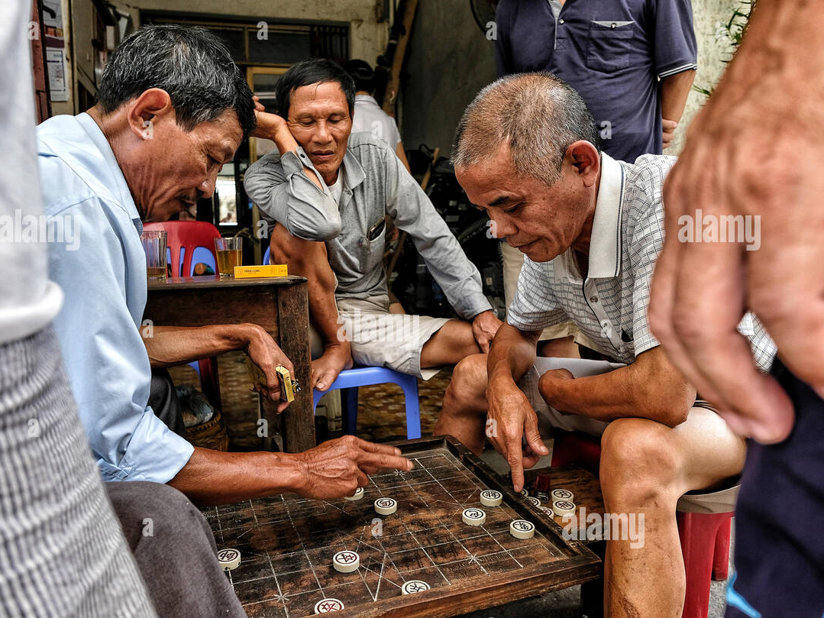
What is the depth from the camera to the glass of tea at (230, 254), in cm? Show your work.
Edges: (228, 237), (231, 278)
Actual span across the line of sight: about 19.2 cm
Apparent span = sqrt((231 - 228)^2 + (278 - 237)^2) = 41 px
Focal length: about 610 px
Depth = focal length * actual span / apparent span = 610 * 19.2 / 41 = 285.7 cm
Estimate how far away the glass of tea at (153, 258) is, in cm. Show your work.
Edges: (153, 230), (153, 281)
Actual span across the line of sight: about 21.4 cm
Apparent span = 281 - 230 = 51 px
Depth = focal length * actual span / apparent span = 610 * 21.4 / 51 = 256.0 cm
